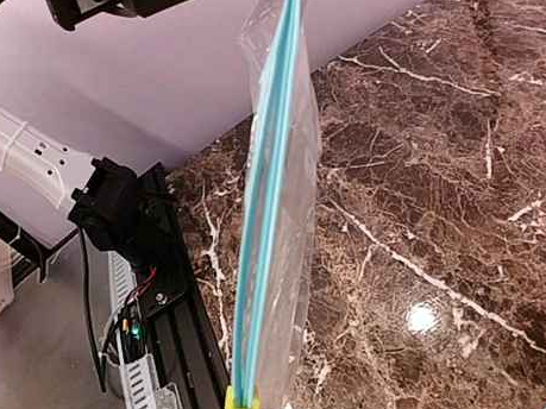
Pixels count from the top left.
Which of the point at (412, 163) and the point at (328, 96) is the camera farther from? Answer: The point at (328, 96).
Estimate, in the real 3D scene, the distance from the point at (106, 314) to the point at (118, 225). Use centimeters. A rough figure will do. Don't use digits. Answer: Fifteen centimetres.
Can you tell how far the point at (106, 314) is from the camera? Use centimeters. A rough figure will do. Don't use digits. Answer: Fifty centimetres.
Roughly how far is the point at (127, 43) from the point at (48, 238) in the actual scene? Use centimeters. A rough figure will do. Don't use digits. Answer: Thirty-nine centimetres.
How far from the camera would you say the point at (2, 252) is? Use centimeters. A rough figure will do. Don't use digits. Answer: Sixty-nine centimetres.
